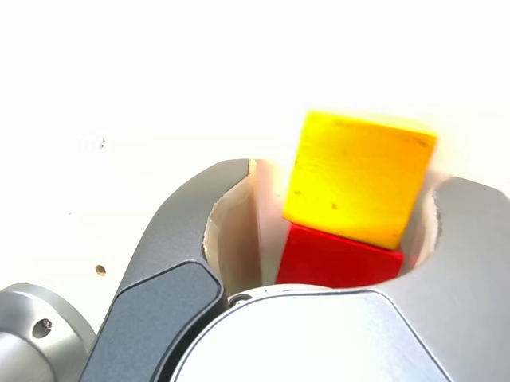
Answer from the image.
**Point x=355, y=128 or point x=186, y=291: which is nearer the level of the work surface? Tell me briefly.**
Point x=355, y=128 is lower.

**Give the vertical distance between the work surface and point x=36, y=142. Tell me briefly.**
Its height is 0.000 m.

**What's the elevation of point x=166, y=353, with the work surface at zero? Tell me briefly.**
It's 0.103 m up.

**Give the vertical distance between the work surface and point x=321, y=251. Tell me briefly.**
It's 0.039 m up.

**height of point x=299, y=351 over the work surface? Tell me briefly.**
Its height is 0.100 m.

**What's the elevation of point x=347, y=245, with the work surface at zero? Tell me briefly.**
It's 0.040 m up.

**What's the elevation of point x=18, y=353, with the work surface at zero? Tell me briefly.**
Its height is 0.032 m.

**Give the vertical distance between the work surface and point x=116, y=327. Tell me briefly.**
Its height is 0.100 m.

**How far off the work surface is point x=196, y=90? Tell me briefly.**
It's 0.000 m up.

